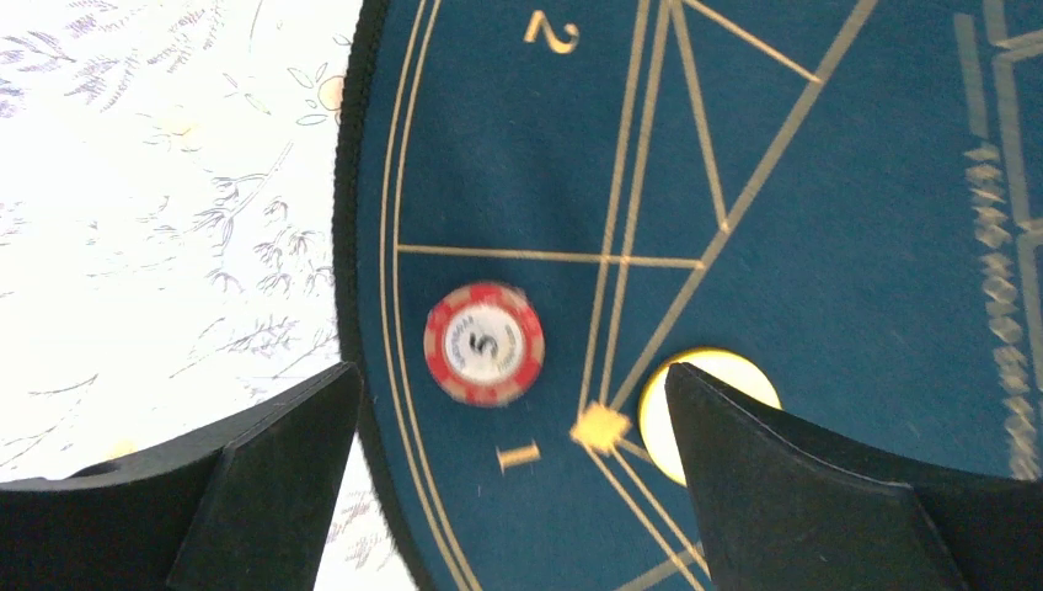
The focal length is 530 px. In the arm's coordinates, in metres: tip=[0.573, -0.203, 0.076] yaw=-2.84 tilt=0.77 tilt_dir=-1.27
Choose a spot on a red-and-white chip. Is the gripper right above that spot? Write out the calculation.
Red-and-white chip: pixel (483, 344)
Spot straight below the gripper: (517, 348)
Gap right in the picture ~ -0.011 m
Gap up in the picture ~ 0.001 m
Picture right, in the arm's axes = (cos(yaw), sin(yaw)) = (cos(-2.84), sin(-2.84)) = (-0.955, -0.297)
Picture up, in the arm's axes = (-sin(yaw), cos(yaw)) = (0.297, -0.955)
Move = gap right * picture right + gap up * picture up = -0.011 * (-0.955, -0.297) + 0.001 * (0.297, -0.955) = (0.011, 0.002) m
Target = tip + move = (0.573, -0.203) + (0.011, 0.002) = (0.584, -0.201) m
Length of the move = sqrt(0.011**2 + 0.002**2) = 0.011 m
Lined up (within 0.02 m)? 0.011 < 0.02, so yes
